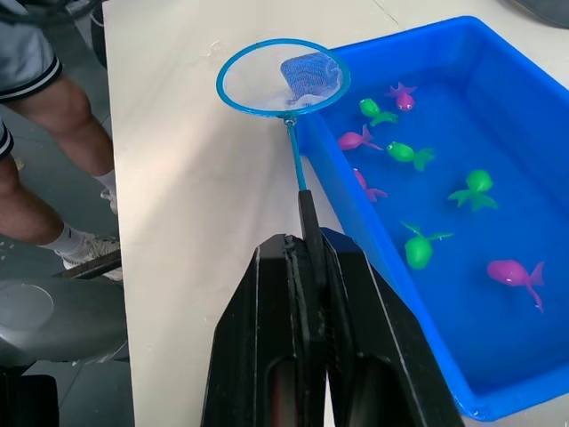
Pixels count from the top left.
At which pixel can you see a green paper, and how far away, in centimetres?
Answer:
I'd need a view that shows the green paper, and this one doesn't.
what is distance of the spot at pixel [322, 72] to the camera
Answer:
20.4 cm.
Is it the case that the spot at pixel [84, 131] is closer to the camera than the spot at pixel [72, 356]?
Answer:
No.
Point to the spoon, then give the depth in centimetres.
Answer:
I can't find the spoon in this picture.
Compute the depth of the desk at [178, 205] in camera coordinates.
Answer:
31.8 cm.
